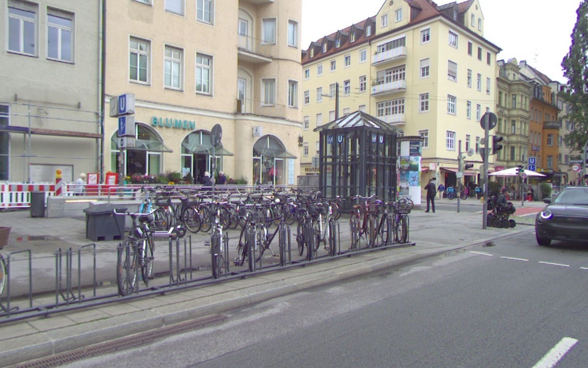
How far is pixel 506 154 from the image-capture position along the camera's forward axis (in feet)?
194

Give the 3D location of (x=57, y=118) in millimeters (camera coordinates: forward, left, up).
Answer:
(17788, 10400, 2781)

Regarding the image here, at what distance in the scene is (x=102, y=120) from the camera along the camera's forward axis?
18757 millimetres

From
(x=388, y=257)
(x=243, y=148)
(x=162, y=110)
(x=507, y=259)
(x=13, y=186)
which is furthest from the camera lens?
(x=243, y=148)

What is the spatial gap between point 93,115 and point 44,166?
10.5 feet

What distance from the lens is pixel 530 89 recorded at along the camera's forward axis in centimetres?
6124

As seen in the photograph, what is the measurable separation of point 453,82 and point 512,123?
17.7 metres

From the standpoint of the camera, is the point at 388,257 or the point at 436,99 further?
the point at 436,99

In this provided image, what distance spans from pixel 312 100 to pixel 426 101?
60.7 feet

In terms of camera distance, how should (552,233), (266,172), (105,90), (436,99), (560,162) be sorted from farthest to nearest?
(560,162)
(436,99)
(266,172)
(105,90)
(552,233)

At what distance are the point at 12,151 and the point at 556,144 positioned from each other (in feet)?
250

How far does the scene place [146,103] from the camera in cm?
2093

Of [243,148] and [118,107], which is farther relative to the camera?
[243,148]

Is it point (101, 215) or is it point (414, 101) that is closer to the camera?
point (101, 215)

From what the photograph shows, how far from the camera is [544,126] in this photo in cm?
7106

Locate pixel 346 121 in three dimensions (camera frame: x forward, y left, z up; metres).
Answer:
(17.19, -2.02, 2.37)

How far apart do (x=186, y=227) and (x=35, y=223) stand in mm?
5044

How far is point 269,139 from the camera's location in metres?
26.8

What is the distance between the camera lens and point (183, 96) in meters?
22.6

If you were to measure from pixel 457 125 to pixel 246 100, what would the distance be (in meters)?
28.8

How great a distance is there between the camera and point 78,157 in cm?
1847

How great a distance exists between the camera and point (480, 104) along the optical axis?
5265 cm

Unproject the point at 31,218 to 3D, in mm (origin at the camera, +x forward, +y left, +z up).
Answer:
(13100, 8574, -1099)
